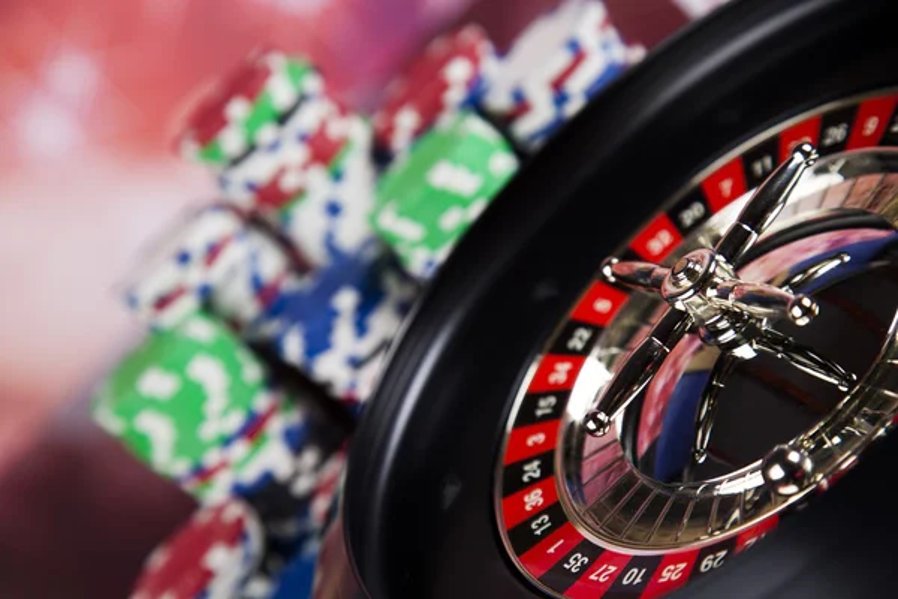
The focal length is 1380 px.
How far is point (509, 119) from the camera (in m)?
0.360
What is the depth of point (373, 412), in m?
0.207
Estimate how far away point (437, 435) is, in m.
0.205
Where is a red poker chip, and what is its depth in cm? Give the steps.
Pixel: (431, 84)
Endpoints: (376, 141), (485, 32)
Span in pixels = sqrt((485 - 376)**2 + (141 - 32)**2) = 154 px
Real span ~ 4.0 cm
Distance from the camera = focal length * real span / span in pixels = 1380 * 4.0 / 154 = 35.8 cm
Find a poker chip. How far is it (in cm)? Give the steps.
Pixel: (181, 396)
Endpoints: (115, 436), (250, 352)
Span in pixels = sqrt((250 - 115)**2 + (436 - 352)**2) = 159 px
Real span ~ 3.9 cm
Distance from the camera = focal length * real span / span in pixels = 1380 * 3.9 / 159 = 33.8 cm
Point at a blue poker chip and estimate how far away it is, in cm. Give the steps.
Pixel: (341, 319)
Endpoints: (297, 367), (395, 261)
Span in pixels = sqrt((395 - 297)**2 + (367 - 261)**2) = 144 px
Real span ~ 3.6 cm
Distance from the camera = focal length * real span / span in pixels = 1380 * 3.6 / 144 = 34.5 cm
